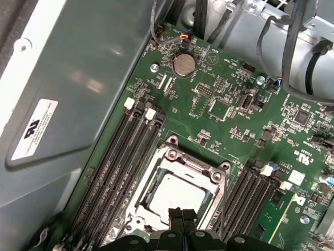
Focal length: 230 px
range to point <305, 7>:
14.0 centimetres.
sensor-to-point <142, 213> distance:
20.8 centimetres.
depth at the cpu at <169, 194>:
20.6 centimetres.
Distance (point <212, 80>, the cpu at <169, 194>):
11.3 centimetres.
